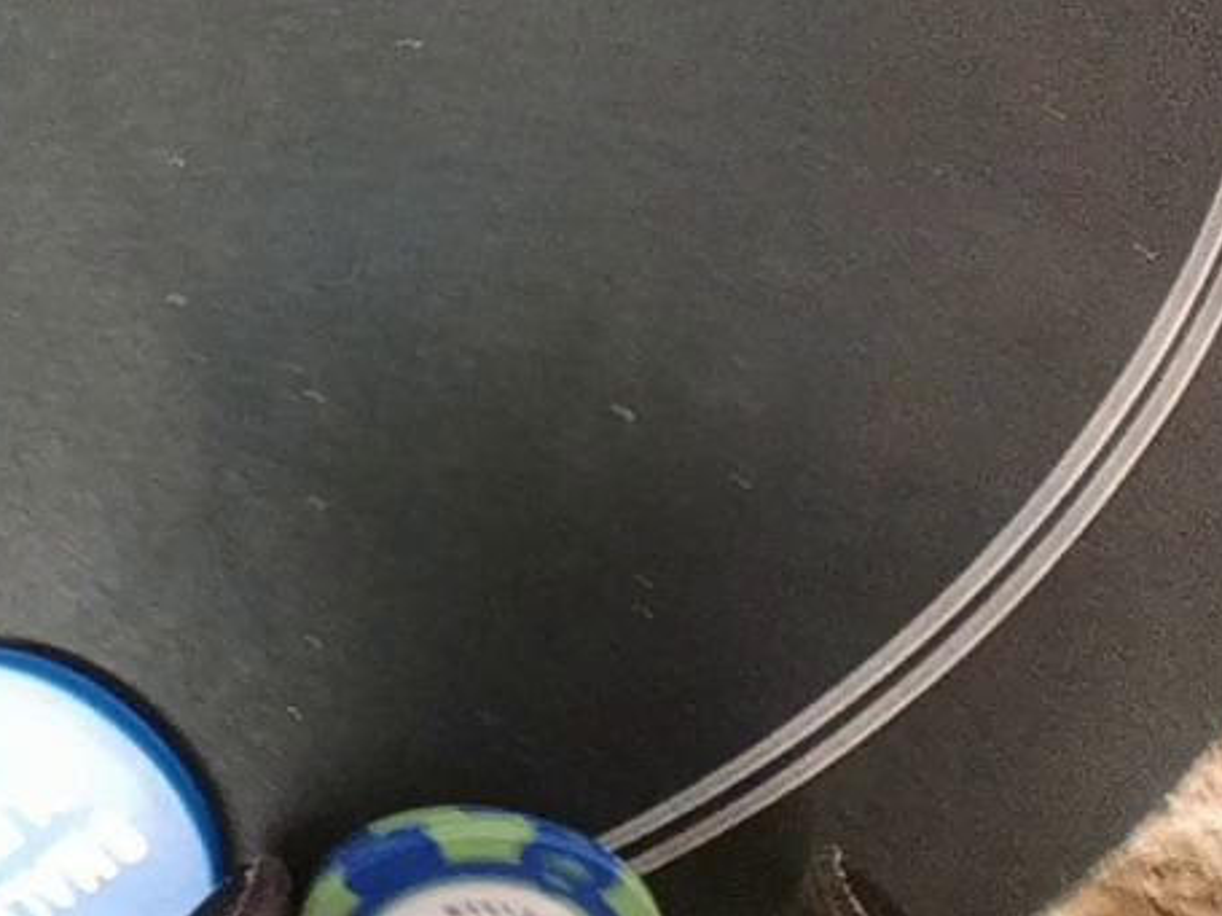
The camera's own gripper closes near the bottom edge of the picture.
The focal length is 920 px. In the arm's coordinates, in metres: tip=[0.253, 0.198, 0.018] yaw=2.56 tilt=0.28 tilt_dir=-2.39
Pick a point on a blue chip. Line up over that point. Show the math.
Blue chip: at (38, 815)
Going straight down, the gripper lands at: (545, 914)
Offset right in the picture ≈ -0.058 m
Offset up in the picture ≈ 0.011 m
Picture right, in the arm's axes = (cos(yaw), sin(yaw)) = (cos(2.56), sin(2.56)) = (-0.836, 0.549)
Picture up, in the arm's axes = (-sin(yaw), cos(yaw)) = (-0.549, -0.836)
Move = offset right × picture right + offset up × picture up = -0.058 × (-0.836, 0.549) + 0.011 × (-0.549, -0.836) = (0.042, -0.041) m
New position = tip + move = (0.253, 0.198) + (0.042, -0.041) = (0.295, 0.157) m
Distance to move = √(0.042² + (-0.041)²) = 0.059 m
Lined up to begin with (within 0.02 m)? 0.059 ≥ 0.02, so no
